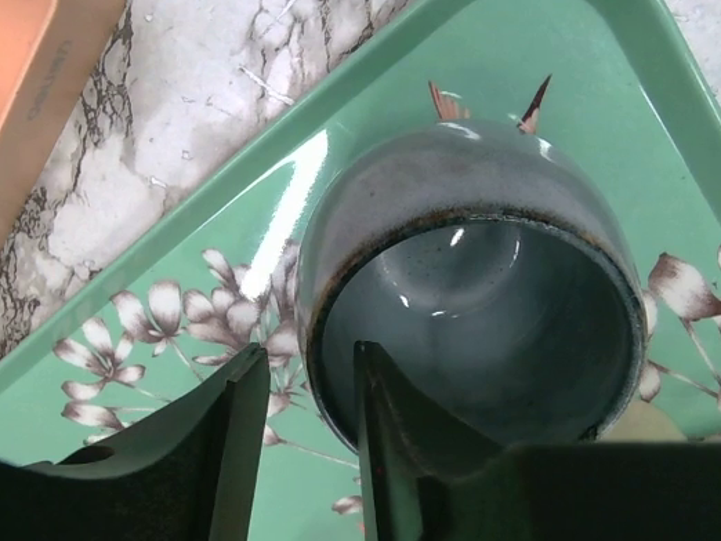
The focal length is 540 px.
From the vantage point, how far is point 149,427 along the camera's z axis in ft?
0.279

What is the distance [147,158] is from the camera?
0.207 m

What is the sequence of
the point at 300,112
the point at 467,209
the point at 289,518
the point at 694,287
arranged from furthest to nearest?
the point at 289,518, the point at 694,287, the point at 300,112, the point at 467,209

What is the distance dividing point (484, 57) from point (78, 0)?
5.00 inches

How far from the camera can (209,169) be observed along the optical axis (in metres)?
0.208

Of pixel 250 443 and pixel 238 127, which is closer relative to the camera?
pixel 250 443

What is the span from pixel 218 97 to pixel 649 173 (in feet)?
0.511

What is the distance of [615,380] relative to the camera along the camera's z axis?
5.21 inches

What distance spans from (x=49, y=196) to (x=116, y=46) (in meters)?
0.070

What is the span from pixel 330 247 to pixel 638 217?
131 millimetres

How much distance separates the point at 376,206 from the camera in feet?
0.402

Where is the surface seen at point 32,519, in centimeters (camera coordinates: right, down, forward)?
(-2.4, 1.8, 3.8)

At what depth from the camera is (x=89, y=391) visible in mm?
253

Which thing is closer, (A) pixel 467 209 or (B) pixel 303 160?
(A) pixel 467 209

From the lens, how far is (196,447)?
7.8 cm

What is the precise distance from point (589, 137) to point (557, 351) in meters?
0.079

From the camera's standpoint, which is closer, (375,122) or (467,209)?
(467,209)

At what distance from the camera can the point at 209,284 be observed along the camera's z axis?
0.224 metres

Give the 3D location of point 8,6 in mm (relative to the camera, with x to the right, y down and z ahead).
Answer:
(-123, -93, 185)

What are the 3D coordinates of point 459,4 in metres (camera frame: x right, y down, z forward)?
(0.031, -0.083, 0.173)

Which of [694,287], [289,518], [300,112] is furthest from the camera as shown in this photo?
[289,518]

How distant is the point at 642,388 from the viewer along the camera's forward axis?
0.761 feet

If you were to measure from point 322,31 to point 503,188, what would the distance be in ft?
0.347
